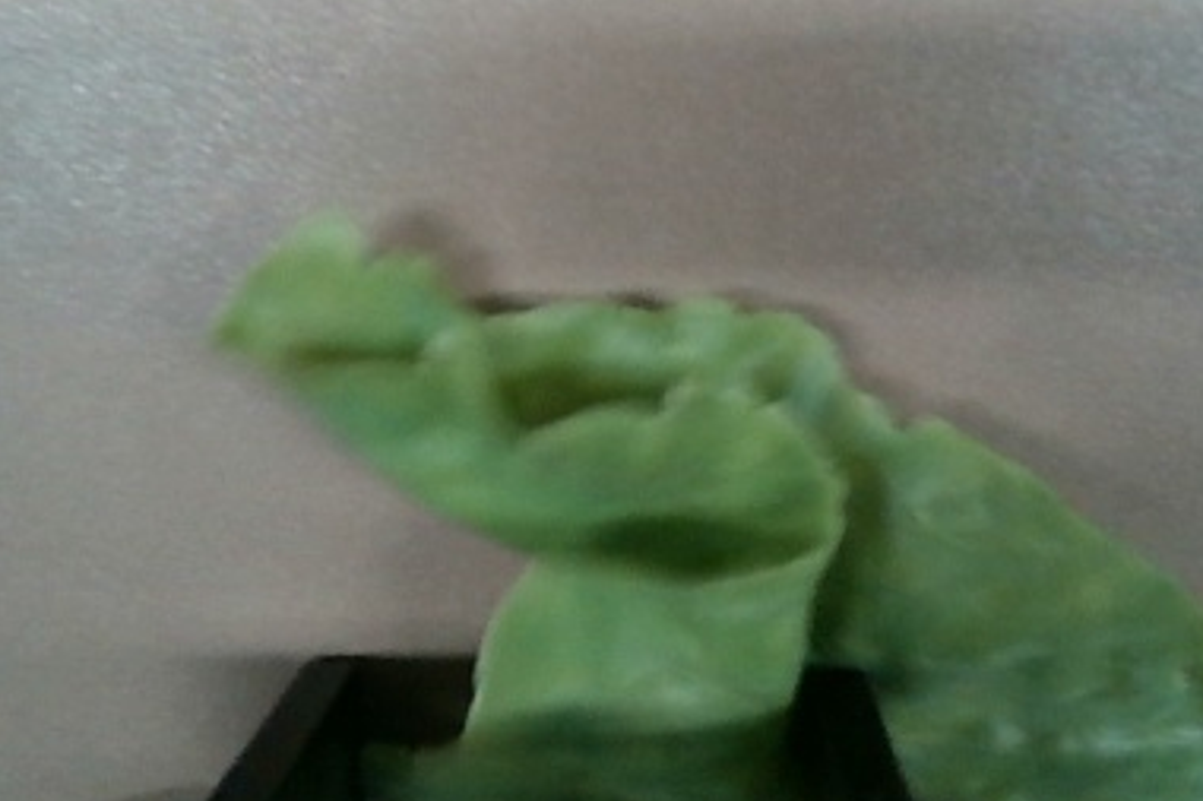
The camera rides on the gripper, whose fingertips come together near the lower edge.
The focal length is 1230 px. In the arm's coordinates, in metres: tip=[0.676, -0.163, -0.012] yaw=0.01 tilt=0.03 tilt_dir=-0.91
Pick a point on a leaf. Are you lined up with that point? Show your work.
Leaf: pixel (685, 574)
Spot straight below the gripper: (585, 765)
Gap right in the image ≈ 0.012 m
Gap up in the image ≈ 0.035 m
Image right, in the arm's axes = (cos(yaw), sin(yaw)) = (cos(0.01), sin(0.01)) = (1.000, 0.010)
Image up, in the arm's axes = (-sin(yaw), cos(yaw)) = (-0.010, 1.000)
Move = gap right * image right + gap up * image up = 0.012 * (1.000, 0.010) + 0.035 * (-0.010, 1.000) = (0.012, 0.035) m
Goal = tip + move = (0.676, -0.163) + (0.012, 0.035) = (0.688, -0.128) m
Distance to move = sqrt(0.012^2 + 0.035^2) = 0.037 m
Lined up (within 0.02 m)? 0.037 >= 0.02, so no
